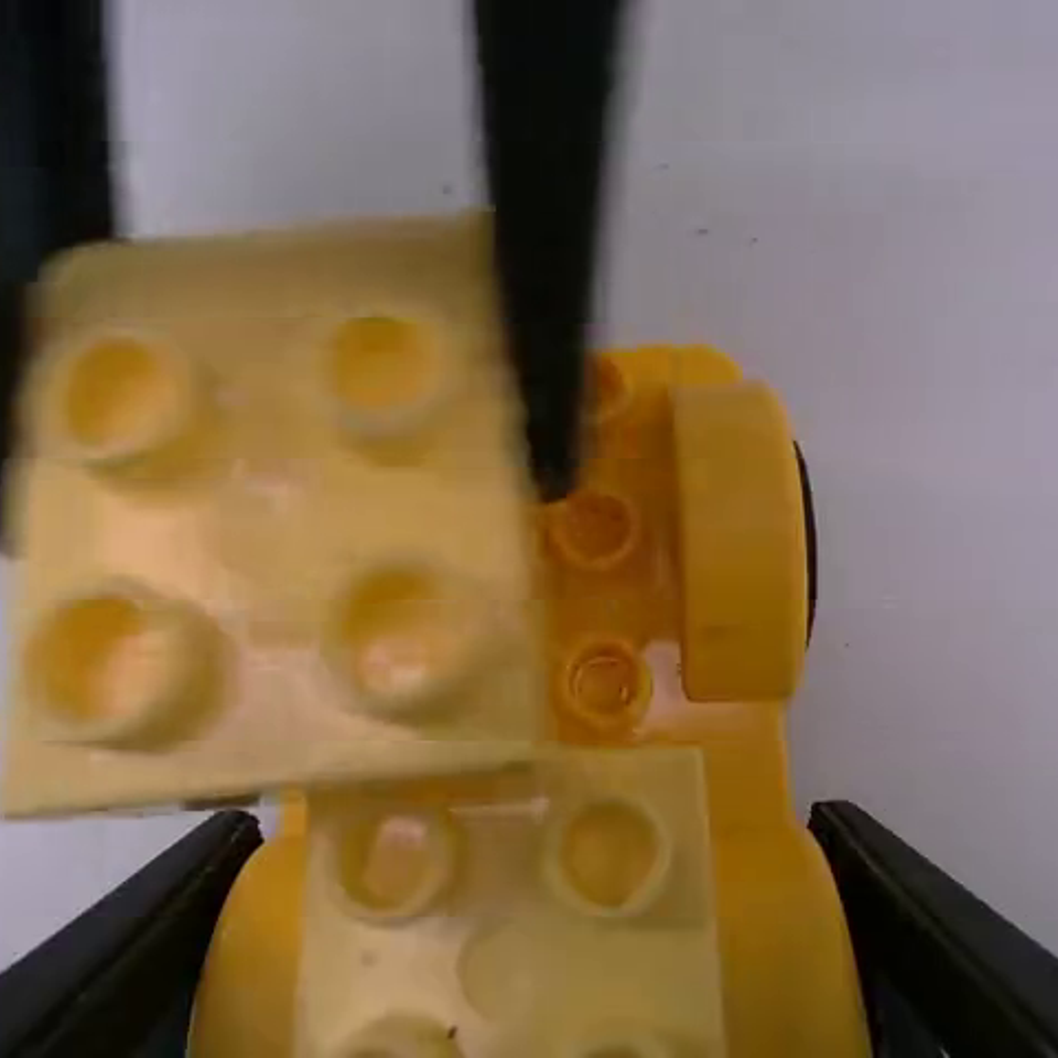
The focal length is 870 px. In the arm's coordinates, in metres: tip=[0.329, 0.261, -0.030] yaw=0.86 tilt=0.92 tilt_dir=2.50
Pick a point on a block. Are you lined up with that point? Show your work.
Block: at (270, 490)
Spot straight below the gripper: (540, 856)
Error right in the image: about -0.012 m
Error up in the image: about 0.016 m
Image right, in the arm's axes = (cos(yaw), sin(yaw)) = (cos(0.86), sin(0.86)) = (0.652, 0.758)
Image up, in the arm's axes = (-sin(yaw), cos(yaw)) = (-0.758, 0.652)
Move = error right * image right + error up * image up = -0.012 * (0.652, 0.758) + 0.016 * (-0.758, 0.652) = (-0.020, 0.001) m
Goal = tip + move = (0.329, 0.261) + (-0.020, 0.001) = (0.309, 0.262) m
Distance to move = sqrt((-0.020)^2 + 0.001^2) = 0.02002 m
Lined up (within 0.02 m)? 0.02002 >= 0.02, so no
